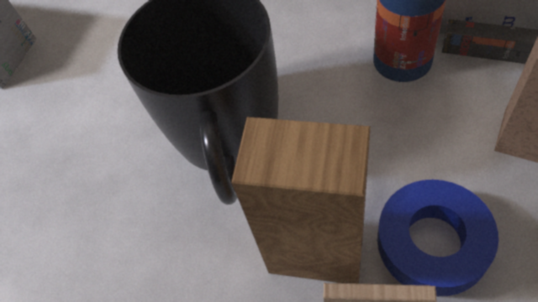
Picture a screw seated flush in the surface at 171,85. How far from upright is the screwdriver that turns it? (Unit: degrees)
About 83 deg.
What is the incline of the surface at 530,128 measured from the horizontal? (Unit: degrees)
About 90 deg.
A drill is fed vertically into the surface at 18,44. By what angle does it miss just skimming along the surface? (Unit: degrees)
About 0 deg.
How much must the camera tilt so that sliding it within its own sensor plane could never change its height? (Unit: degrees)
About 32 deg.
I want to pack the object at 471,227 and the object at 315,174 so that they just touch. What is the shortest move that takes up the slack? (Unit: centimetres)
About 0.9 cm.
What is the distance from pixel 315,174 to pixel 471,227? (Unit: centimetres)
About 13.4 cm.
